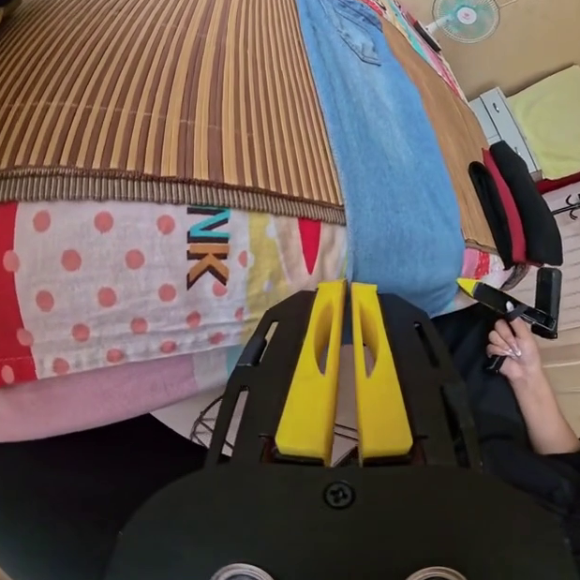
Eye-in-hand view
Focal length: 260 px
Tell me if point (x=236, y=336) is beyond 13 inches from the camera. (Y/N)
N.
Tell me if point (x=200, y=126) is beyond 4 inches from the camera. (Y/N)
Y.
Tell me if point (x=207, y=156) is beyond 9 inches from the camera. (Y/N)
N.
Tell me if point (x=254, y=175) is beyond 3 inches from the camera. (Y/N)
Y.
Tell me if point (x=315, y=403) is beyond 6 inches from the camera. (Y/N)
N.
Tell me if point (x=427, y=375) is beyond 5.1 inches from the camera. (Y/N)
N.
